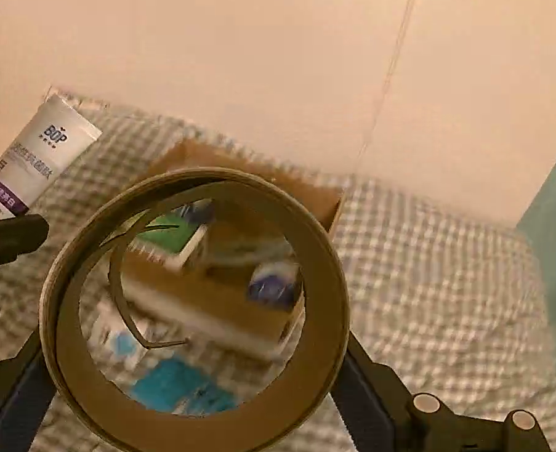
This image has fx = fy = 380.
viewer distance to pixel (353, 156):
57.8 cm
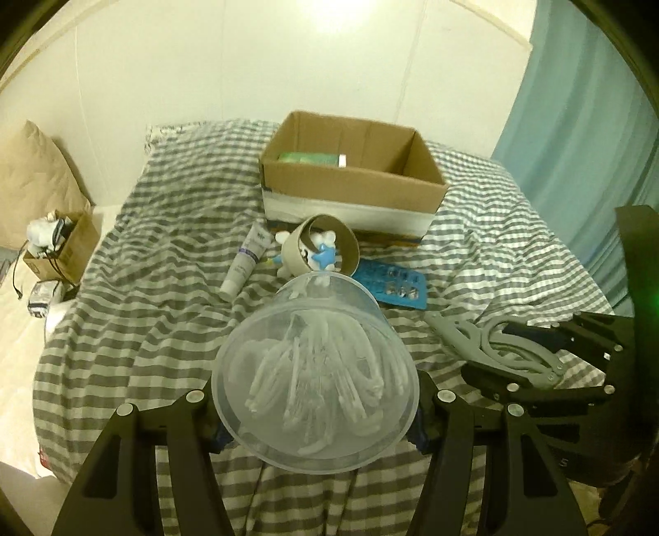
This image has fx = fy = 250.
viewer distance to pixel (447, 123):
46.9 cm
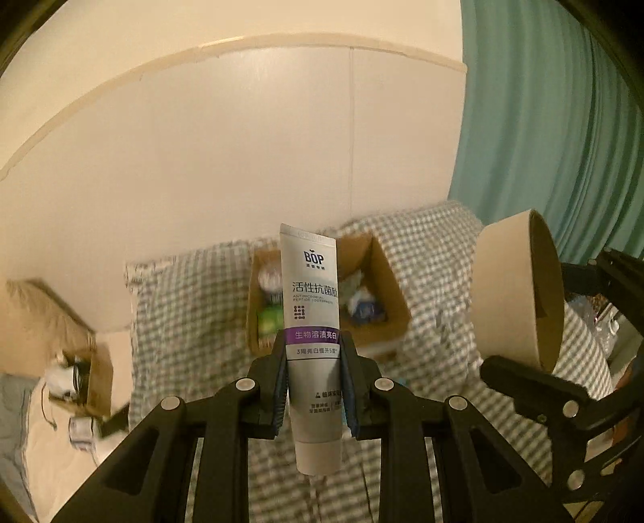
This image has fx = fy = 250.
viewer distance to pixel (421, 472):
4.1 cm
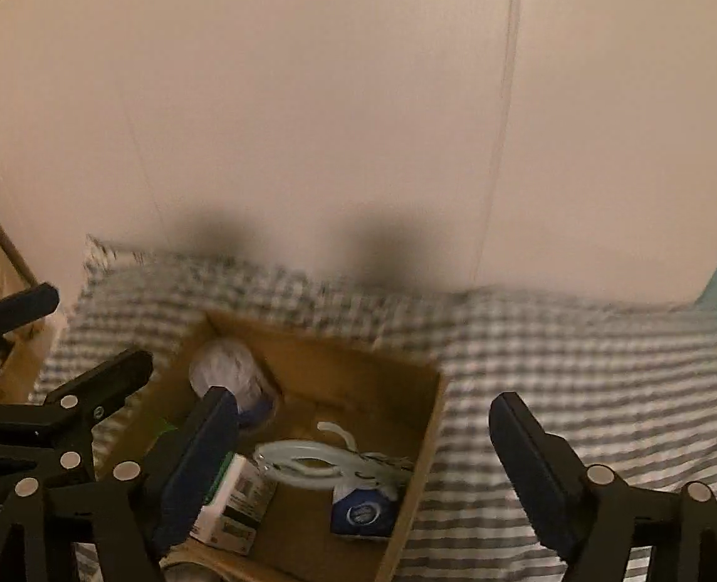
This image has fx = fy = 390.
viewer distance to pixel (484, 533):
25.8 cm
